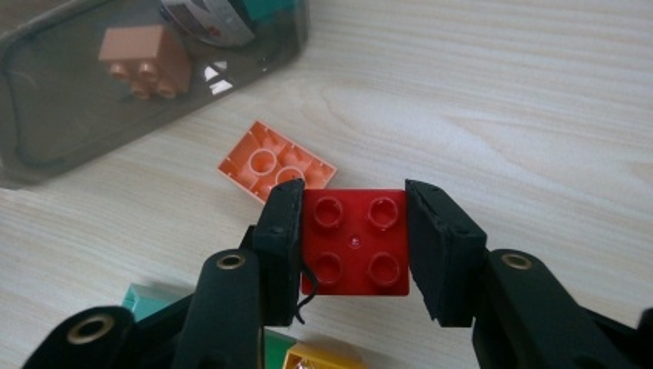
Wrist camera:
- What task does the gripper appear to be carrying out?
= Handling toy bricks
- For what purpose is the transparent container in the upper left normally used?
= Storing small items
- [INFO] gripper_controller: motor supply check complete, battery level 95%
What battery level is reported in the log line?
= 95%
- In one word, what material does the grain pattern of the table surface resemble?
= Wood
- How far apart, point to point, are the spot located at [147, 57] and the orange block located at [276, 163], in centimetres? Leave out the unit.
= 8.4
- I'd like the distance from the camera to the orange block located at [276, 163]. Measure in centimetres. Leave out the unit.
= 15.4
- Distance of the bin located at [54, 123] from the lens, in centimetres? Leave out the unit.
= 19.8
